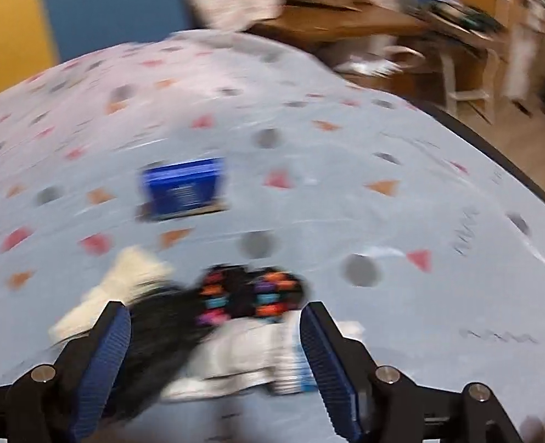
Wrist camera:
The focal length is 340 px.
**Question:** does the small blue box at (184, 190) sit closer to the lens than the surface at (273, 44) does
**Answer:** yes

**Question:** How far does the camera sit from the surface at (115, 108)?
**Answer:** about 43.3 centimeters

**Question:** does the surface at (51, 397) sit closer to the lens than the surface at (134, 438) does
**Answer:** yes

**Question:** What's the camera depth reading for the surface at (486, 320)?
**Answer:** about 23.5 centimeters

